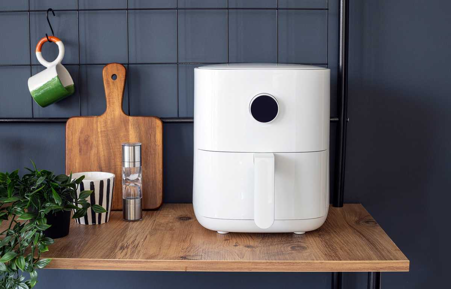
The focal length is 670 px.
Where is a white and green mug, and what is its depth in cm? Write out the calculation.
Pixel: (50, 77)
Endpoints: (49, 104), (53, 36)
Size in the image = √((53 − 49)² + (104 − 36)²) = 68 px
True size ≈ 14.5 cm
Distance = focal length × true size ÷ size in the image = 670 × 14.5 ÷ 68 = 142.9 cm
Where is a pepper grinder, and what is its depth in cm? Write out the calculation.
Pixel: (132, 181)
Endpoints: (131, 142), (132, 221)
Size in the image = √((132 − 131)² + (221 − 142)²) = 79 px
True size ≈ 15.8 cm
Distance = focal length × true size ÷ size in the image = 670 × 15.8 ÷ 79 = 134.0 cm
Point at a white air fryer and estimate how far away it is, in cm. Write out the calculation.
Pixel: (261, 147)
Endpoints: (260, 231), (263, 63)
Size in the image = √((263 − 260)² + (231 − 63)²) = 168 px
True size ≈ 30.7 cm
Distance = focal length × true size ÷ size in the image = 670 × 30.7 ÷ 168 = 122.4 cm
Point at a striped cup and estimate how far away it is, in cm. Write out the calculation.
Pixel: (97, 195)
Endpoints: (95, 224), (97, 171)
Size in the image = √((97 − 95)² + (224 − 171)²) = 53 px
True size ≈ 10.3 cm
Distance = focal length × true size ÷ size in the image = 670 × 10.3 ÷ 53 = 130.2 cm
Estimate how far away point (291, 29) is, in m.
1.45
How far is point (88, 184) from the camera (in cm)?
129.1
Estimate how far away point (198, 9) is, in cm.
145.0
